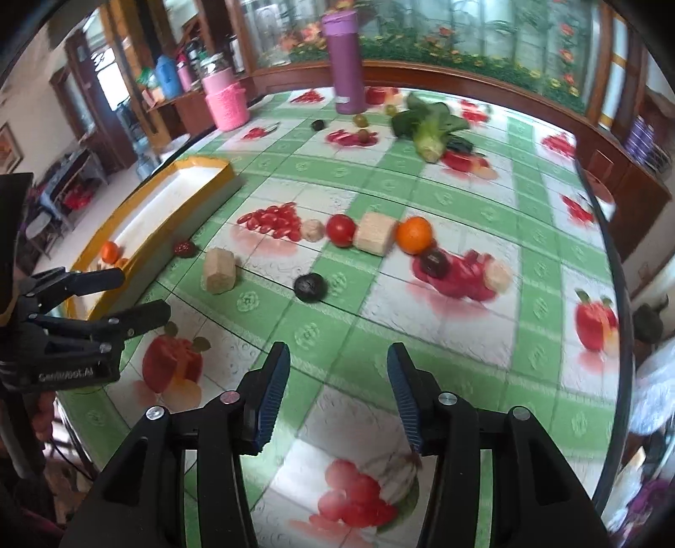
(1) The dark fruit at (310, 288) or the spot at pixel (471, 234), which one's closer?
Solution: The dark fruit at (310, 288)
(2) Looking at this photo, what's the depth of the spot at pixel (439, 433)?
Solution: 6.6 cm
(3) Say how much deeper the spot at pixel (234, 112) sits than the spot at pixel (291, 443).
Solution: 28.3 cm
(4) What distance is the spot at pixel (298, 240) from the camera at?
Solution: 25.8 cm
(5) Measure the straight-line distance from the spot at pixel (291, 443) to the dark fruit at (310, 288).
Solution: 12.2 cm
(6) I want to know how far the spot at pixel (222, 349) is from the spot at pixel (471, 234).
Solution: 26.3 cm
